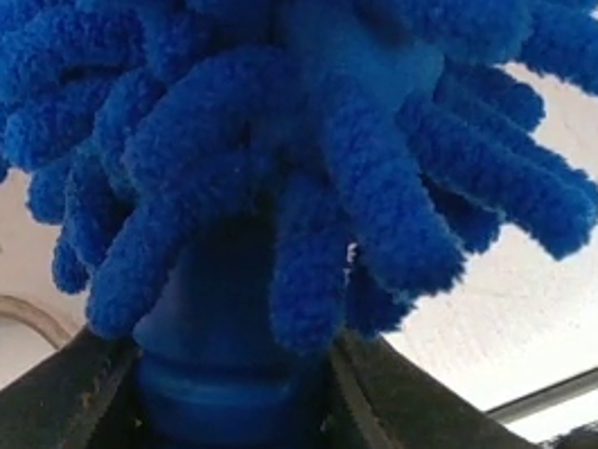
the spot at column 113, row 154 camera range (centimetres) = 9.9
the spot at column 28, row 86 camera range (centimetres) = 10.2
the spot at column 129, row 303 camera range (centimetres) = 9.7
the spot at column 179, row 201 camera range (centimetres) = 9.4
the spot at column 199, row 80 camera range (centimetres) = 9.1
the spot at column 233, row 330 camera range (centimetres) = 10.4
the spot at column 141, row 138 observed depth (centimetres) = 9.1
